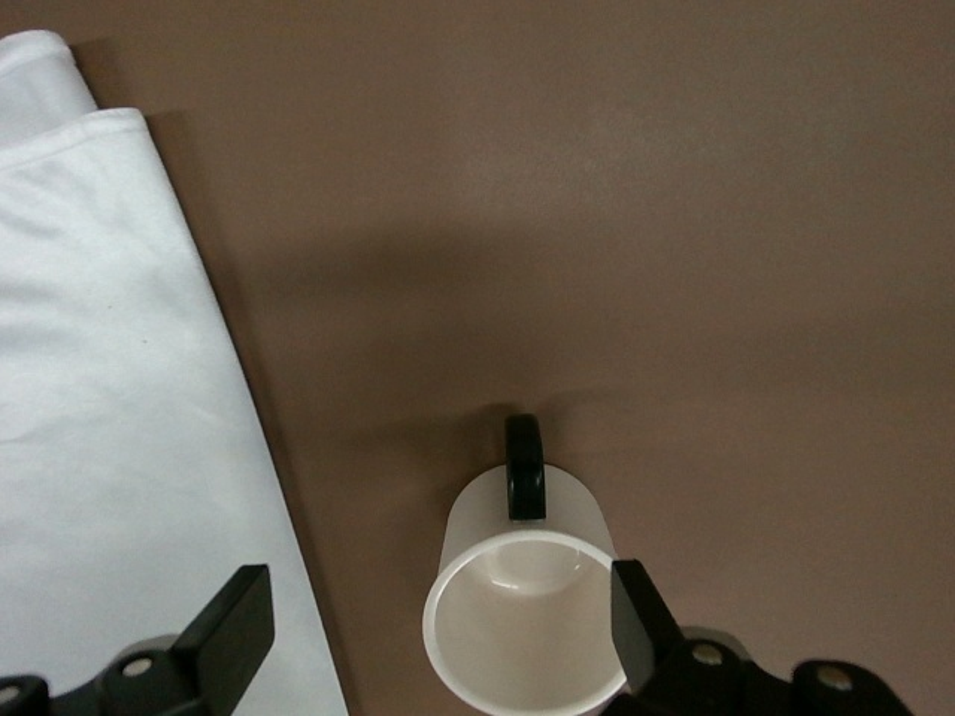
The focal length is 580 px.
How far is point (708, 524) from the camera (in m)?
0.322
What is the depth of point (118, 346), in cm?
30.9
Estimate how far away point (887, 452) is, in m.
0.308
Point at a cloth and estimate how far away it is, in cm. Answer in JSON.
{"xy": [141, 492], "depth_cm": 33.0}
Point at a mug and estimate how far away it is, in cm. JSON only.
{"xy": [515, 625], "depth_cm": 31.6}
